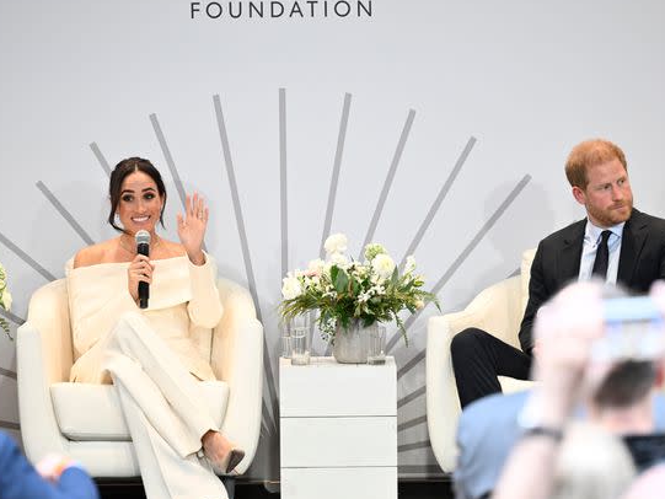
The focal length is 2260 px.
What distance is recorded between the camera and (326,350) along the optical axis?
11.3m

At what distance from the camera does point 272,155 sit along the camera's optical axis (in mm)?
11240

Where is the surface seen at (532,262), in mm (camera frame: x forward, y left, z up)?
(10163, -902, -58)

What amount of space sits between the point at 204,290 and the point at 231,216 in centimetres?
130

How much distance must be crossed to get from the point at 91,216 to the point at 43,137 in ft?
1.53

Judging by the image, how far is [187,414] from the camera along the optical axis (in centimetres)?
913

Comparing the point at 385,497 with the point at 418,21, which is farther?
the point at 418,21

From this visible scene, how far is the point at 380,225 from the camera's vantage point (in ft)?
37.0

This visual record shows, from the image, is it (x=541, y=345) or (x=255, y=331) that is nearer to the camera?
(x=541, y=345)

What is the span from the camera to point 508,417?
2.72 metres

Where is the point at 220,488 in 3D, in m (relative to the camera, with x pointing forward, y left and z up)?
(9.11, 0.45, -0.96)

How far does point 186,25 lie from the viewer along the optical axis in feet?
36.9

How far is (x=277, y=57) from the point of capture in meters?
11.3

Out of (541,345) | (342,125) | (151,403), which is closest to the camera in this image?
(541,345)

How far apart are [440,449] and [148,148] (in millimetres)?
2480

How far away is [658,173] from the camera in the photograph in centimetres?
1128

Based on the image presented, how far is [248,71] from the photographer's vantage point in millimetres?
11238

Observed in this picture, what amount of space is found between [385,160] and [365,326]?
5.62ft

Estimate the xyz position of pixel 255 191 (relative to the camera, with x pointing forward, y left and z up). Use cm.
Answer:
(1126, 39, 29)

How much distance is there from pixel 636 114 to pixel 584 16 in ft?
1.82

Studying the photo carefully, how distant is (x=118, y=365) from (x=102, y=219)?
7.17 ft

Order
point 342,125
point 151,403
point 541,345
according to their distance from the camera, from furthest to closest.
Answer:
point 342,125
point 151,403
point 541,345
